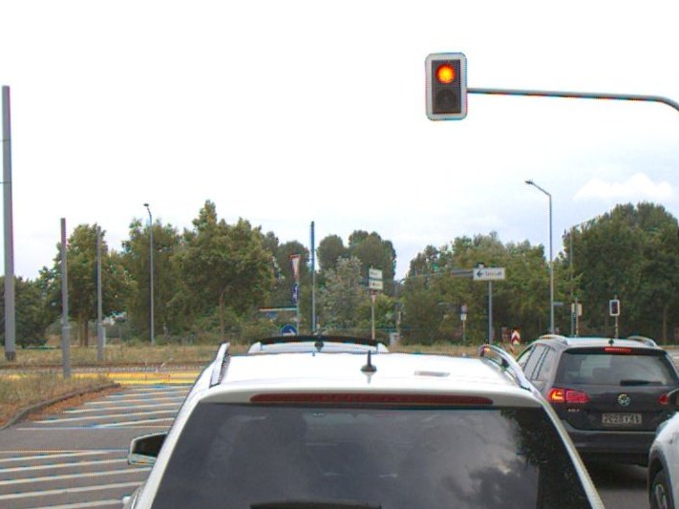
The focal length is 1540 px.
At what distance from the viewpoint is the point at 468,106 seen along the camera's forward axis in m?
24.3

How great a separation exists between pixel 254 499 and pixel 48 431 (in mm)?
18589

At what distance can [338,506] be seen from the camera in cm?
431

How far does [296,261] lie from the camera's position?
43701 mm

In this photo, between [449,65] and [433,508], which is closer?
[433,508]

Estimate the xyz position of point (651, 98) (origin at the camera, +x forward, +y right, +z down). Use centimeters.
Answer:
(2431, 490, -232)

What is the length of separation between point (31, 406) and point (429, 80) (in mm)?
8247

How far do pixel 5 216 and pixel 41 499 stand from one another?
37491 mm

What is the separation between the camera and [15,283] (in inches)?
1980

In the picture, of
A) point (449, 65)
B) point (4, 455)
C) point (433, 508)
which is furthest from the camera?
point (449, 65)

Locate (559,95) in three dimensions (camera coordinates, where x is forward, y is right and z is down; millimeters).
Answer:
(24466, 3469, -2376)

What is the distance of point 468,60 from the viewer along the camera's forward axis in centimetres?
2427

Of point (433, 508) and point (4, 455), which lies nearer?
point (433, 508)

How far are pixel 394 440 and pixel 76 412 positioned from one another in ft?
74.6

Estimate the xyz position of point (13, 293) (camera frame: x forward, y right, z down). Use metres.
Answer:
(50.20, -10.58, 1.22)

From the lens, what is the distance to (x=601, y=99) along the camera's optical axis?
2446 centimetres

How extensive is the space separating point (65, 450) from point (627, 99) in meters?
10.6

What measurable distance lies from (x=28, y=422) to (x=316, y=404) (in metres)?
20.1

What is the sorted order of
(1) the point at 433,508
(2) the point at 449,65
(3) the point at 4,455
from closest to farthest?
(1) the point at 433,508
(3) the point at 4,455
(2) the point at 449,65

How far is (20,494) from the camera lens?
14.2 metres

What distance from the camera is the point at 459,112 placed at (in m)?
24.3

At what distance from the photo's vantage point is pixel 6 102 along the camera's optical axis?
50.5m
